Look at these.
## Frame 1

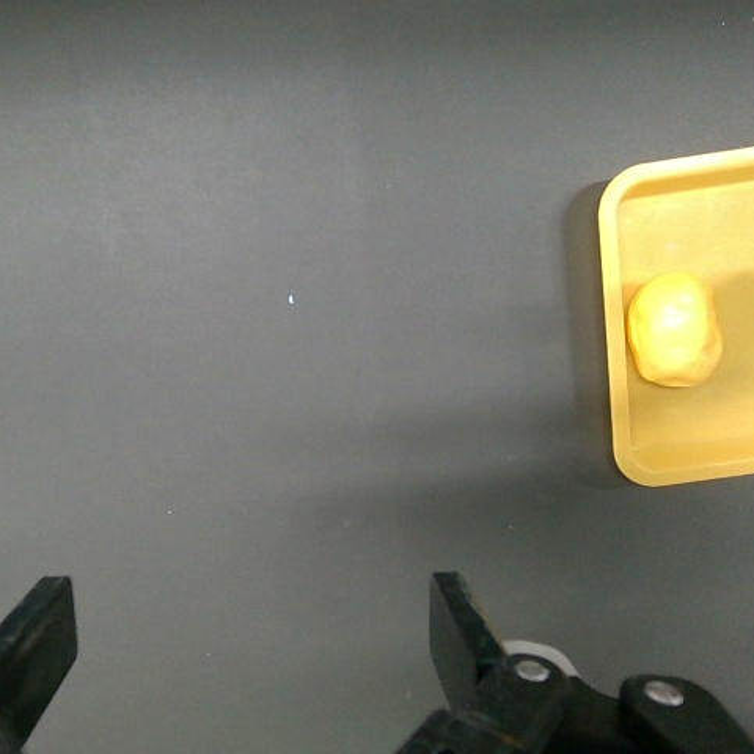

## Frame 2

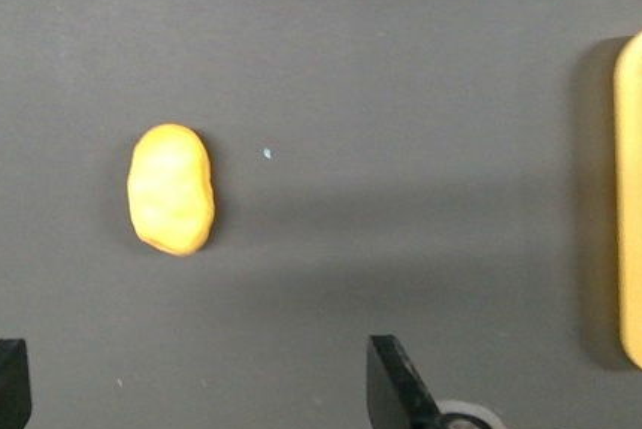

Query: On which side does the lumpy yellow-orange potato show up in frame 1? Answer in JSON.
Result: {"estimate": "right"}
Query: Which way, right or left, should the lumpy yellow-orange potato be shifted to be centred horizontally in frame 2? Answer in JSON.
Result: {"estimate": "right"}
